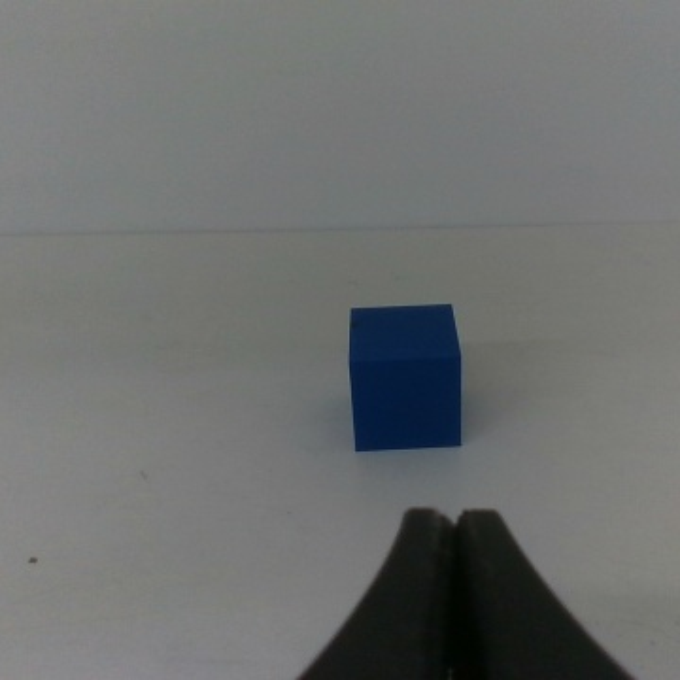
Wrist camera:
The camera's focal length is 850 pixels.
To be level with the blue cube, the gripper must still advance 25 cm.
